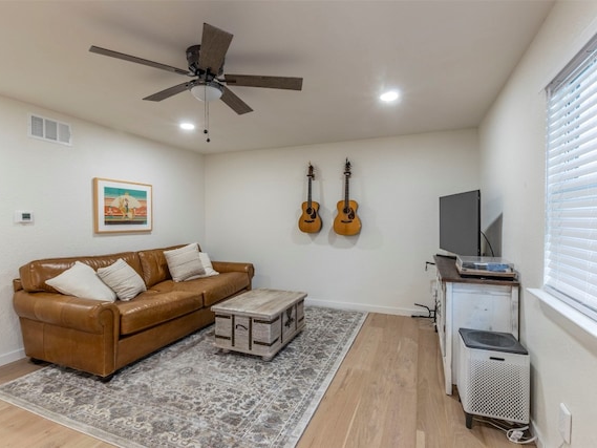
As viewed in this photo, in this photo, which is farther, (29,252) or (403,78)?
(29,252)

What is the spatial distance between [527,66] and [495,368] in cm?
182

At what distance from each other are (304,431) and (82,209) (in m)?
3.07

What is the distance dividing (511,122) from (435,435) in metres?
2.11

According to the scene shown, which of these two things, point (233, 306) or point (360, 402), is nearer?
point (360, 402)

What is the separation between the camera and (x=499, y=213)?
2.45 m

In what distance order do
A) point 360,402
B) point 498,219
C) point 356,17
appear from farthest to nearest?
1. point 498,219
2. point 360,402
3. point 356,17

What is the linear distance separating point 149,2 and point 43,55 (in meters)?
1.02

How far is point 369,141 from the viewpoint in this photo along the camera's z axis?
156 inches

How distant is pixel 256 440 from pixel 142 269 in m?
2.51

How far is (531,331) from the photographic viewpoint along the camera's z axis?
1.75 m

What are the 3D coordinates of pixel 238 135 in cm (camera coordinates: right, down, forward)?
(-75, -111, 380)

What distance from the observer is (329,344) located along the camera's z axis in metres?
2.95

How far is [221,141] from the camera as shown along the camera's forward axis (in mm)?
4069

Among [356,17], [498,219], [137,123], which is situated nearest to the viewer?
[356,17]

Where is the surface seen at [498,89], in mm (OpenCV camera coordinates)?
(1606, -1078, 2446)

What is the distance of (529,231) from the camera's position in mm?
1795

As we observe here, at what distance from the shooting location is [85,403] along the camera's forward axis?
201cm

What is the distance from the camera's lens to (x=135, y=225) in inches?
148

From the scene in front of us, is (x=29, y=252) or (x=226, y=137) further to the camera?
(x=226, y=137)

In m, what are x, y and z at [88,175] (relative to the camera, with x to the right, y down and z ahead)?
(-2.28, -0.52, 3.25)

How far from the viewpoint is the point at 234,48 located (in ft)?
6.10

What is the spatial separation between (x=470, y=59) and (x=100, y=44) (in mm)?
2341
